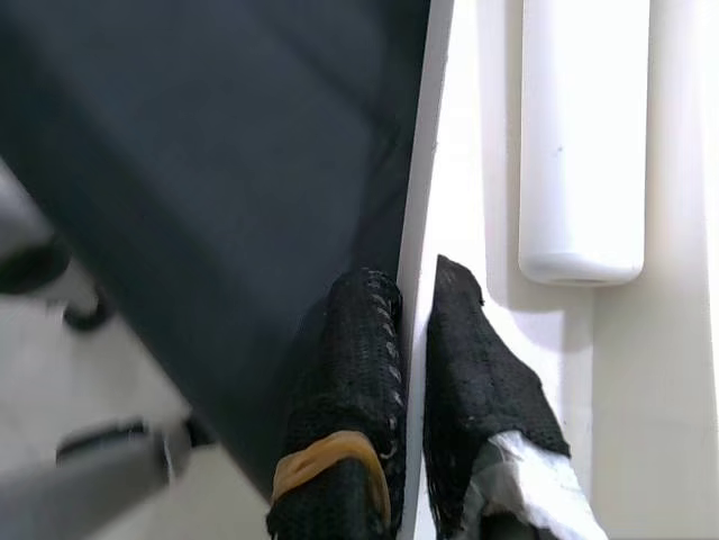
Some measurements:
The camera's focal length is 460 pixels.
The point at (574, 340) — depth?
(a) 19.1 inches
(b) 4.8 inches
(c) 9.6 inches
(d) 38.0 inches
b
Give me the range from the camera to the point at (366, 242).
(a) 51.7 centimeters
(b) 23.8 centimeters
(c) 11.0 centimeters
c
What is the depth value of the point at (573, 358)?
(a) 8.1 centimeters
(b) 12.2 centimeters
b
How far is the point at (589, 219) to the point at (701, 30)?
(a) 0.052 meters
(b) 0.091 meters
a
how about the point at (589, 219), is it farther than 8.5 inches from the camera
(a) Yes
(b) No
b
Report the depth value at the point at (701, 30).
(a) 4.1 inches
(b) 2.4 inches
a
